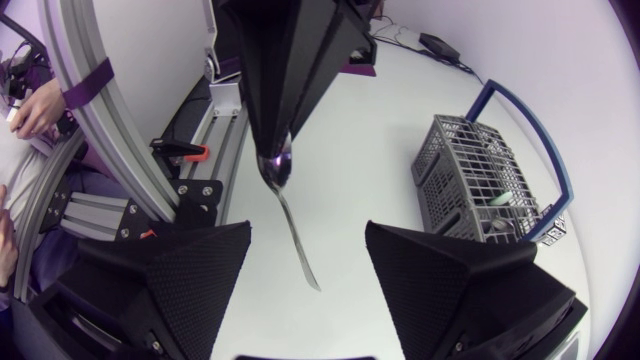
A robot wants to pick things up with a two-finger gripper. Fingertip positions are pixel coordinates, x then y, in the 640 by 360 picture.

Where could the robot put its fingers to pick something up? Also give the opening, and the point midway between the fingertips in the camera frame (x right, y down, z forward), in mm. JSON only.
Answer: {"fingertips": [[276, 250], [316, 219]], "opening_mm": 45, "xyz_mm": [-12, 56, 188]}

